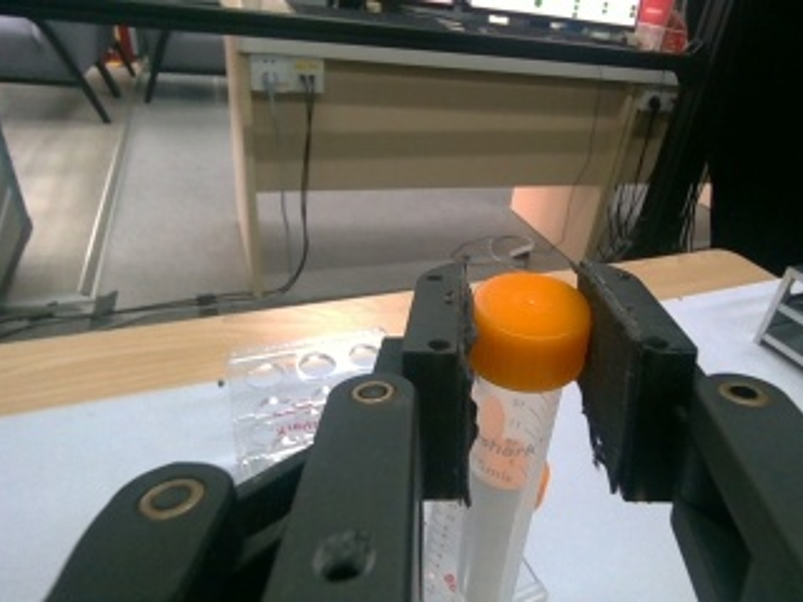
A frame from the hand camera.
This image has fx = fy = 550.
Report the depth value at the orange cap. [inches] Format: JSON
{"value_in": 4.1}
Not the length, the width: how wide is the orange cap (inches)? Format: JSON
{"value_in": 0.8}
